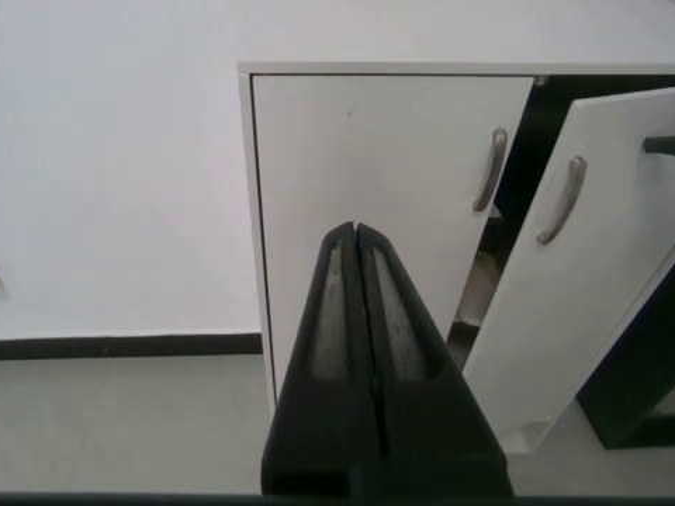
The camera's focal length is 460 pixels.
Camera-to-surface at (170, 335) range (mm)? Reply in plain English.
Approximately 915 millimeters.
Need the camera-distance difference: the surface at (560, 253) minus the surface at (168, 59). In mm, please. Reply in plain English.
Roughly -111 millimeters.
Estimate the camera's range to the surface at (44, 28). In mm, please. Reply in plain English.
The depth is 541 millimeters.
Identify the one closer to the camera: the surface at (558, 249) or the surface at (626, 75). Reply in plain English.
It looks like the surface at (626, 75) is nearer.
